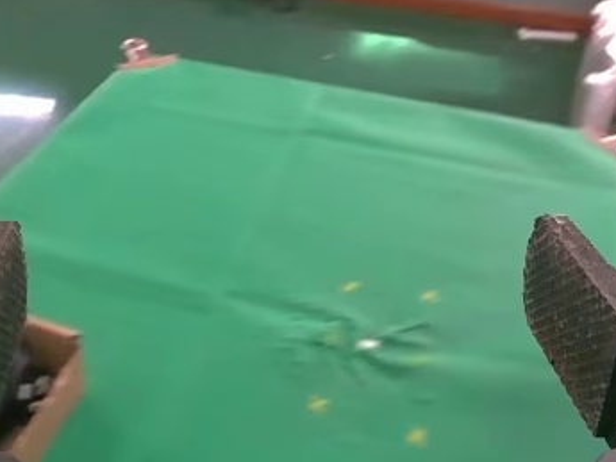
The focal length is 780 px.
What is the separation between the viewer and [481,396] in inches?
22.25

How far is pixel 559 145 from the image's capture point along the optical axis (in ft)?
2.843

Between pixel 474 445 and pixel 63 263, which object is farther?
pixel 63 263

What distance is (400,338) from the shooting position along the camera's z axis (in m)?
0.608

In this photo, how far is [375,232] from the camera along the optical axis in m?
0.712

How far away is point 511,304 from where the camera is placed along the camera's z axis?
648 mm

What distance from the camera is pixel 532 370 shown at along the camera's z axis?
59.0cm

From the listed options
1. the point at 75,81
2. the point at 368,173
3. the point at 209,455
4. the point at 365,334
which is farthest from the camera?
the point at 75,81

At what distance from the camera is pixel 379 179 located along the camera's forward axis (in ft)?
2.577

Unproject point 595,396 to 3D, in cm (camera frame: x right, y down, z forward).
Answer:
(4.7, 2.7, 13.3)

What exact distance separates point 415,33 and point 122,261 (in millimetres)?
2590

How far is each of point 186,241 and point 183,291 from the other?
0.068 m

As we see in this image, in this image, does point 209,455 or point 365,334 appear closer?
point 209,455

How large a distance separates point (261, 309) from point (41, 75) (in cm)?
226.7

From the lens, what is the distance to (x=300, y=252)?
0.682 m

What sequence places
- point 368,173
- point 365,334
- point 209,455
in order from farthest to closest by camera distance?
point 368,173, point 365,334, point 209,455

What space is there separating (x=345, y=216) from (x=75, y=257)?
24.8 cm

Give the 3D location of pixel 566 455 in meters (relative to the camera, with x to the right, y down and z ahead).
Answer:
(0.166, 0.146, 0.530)

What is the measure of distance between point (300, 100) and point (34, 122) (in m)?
1.706

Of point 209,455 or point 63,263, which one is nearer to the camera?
point 209,455

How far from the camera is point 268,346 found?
0.586 metres

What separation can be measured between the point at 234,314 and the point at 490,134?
40.5 cm

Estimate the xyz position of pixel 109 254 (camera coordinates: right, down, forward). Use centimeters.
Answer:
(-17.2, 2.0, 65.8)
